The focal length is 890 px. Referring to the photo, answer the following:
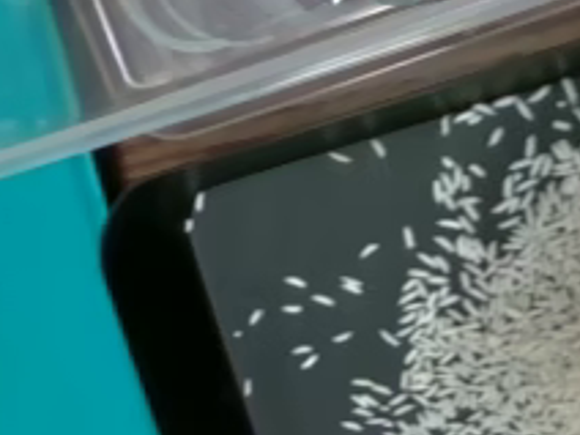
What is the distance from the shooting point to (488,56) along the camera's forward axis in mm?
249

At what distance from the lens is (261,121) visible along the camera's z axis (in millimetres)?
273

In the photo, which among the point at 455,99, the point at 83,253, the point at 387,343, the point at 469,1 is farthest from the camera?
the point at 83,253

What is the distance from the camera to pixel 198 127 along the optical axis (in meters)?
0.28

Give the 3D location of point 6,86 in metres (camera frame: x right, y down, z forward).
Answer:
(-0.075, -0.035, 0.233)

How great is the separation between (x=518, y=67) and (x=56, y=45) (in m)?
0.14

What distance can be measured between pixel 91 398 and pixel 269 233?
0.09 metres

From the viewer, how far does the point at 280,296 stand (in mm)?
282

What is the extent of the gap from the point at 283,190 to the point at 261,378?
0.207ft

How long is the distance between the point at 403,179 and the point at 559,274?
52mm

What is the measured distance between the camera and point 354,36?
0.16 m

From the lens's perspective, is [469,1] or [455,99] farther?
[455,99]

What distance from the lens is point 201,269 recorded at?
28.7 cm

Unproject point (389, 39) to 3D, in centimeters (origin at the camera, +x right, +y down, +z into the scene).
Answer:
(1.7, -3.1, 15.7)

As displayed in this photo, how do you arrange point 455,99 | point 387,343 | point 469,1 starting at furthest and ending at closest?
point 387,343 > point 455,99 > point 469,1

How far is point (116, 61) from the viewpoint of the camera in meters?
0.28

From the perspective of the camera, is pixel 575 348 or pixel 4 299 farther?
pixel 4 299

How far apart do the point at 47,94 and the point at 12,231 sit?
0.214ft

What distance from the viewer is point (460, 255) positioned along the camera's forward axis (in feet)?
0.86

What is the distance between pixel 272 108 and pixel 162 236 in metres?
0.05

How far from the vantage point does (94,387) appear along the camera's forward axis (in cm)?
31.0

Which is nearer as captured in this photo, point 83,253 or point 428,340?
point 428,340

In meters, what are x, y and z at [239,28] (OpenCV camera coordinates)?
(-0.015, -0.056, 0.265)
